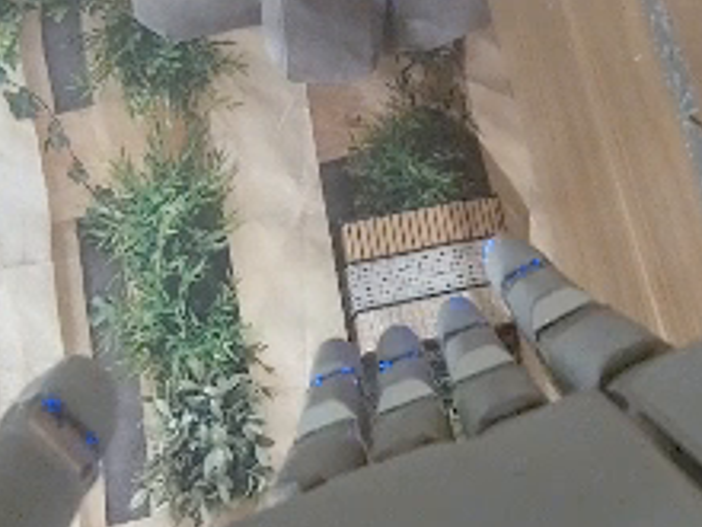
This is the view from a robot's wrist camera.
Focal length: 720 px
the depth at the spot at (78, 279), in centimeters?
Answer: 53.3 cm
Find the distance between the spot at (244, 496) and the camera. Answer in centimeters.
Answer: 50.4 cm
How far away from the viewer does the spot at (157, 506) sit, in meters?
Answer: 0.510 m
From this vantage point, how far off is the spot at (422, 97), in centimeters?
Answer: 52.8 cm
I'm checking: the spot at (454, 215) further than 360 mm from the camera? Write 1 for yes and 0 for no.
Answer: 1
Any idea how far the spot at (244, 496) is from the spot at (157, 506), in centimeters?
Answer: 6.2 cm
